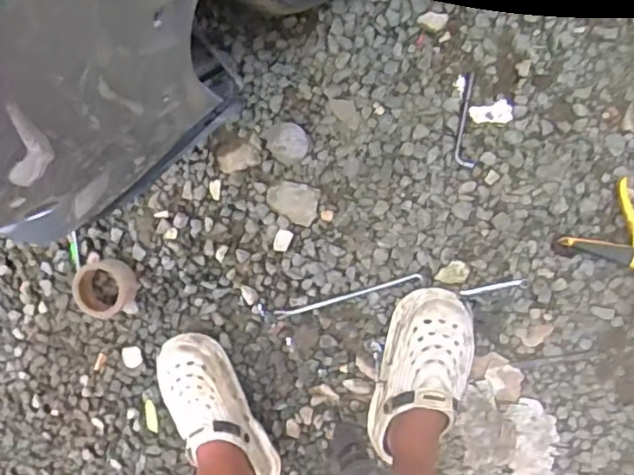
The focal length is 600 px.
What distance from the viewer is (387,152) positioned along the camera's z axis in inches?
37.16

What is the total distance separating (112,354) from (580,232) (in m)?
0.807

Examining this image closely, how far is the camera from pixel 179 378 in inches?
38.14

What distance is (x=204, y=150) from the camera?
0.989m

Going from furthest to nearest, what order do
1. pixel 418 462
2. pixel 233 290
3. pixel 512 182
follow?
pixel 233 290 → pixel 512 182 → pixel 418 462

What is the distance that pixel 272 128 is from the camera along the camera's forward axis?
952 mm

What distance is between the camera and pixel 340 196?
3.164 feet

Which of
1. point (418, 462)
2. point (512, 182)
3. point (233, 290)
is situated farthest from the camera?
point (233, 290)

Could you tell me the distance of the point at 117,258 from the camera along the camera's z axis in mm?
1035

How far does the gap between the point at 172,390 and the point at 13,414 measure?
357 millimetres

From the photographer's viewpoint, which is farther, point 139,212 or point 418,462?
point 139,212

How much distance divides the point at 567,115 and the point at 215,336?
66.1 centimetres

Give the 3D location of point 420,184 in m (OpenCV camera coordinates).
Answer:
(0.162, -0.083, 0.942)

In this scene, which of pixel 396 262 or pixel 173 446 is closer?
pixel 396 262

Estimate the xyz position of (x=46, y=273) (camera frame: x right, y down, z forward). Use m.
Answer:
(-0.480, 0.063, 1.064)

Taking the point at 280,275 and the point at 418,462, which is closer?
the point at 418,462

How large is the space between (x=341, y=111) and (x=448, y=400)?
0.467m

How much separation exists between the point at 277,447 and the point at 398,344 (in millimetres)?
302

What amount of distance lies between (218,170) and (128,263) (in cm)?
22.9

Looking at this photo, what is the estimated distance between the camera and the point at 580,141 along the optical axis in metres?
0.891

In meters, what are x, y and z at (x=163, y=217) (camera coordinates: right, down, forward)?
(-0.259, -0.034, 1.016)

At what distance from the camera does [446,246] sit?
94.6 centimetres

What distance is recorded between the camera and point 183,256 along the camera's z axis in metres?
1.019
